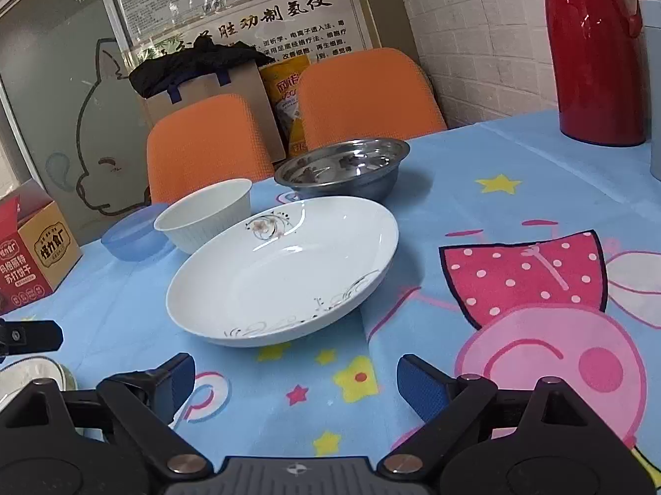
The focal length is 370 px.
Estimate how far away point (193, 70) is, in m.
1.086
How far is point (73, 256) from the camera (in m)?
0.535
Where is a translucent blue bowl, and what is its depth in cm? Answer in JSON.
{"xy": [131, 240], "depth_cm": 40.3}
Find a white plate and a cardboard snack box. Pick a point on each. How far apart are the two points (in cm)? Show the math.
White plate: pixel (291, 268), depth ≈ 30.6 cm
Cardboard snack box: pixel (14, 255), depth ≈ 42.1 cm
Difference in the image plane ≈ 40.7 cm
Depth difference = 42.1 − 30.6 = 11.5 cm
Straight-line distance = √(difference in the image plane² + depth difference²) = √(40.7² + 11.5²) = 42.3 cm
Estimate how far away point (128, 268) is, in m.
0.430
